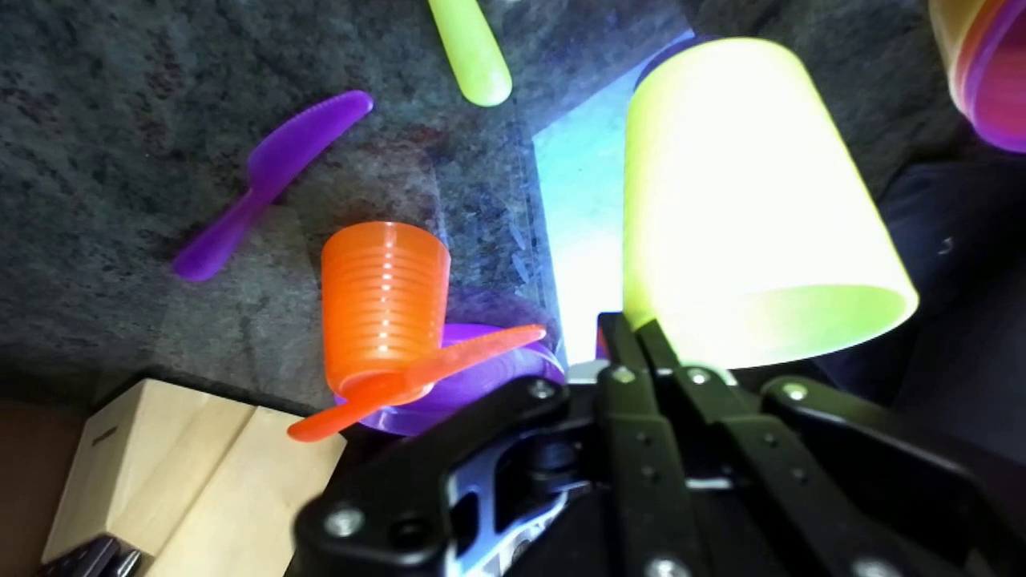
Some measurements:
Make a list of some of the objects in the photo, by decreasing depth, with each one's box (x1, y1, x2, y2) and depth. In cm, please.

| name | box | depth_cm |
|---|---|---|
| wooden knife block | [42, 380, 345, 577] | 43.7 |
| orange plastic cup | [321, 222, 450, 397] | 31.1 |
| purple plastic knife | [172, 91, 374, 282] | 28.0 |

